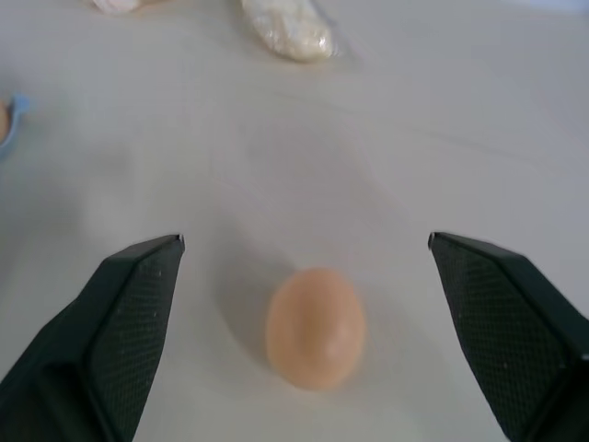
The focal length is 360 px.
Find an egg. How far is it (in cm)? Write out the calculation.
Pixel: (316, 324)
Endpoints: (266, 329), (364, 329)
Apparent size = 364 − 266 = 98 px
Physical size ≈ 4.0 cm
Distance from the camera = focal length × physical size ÷ apparent size = 360 × 4.0 ÷ 98 = 14.7 cm
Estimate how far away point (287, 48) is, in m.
0.316
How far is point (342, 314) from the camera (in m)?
0.145
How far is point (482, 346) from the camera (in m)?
0.076
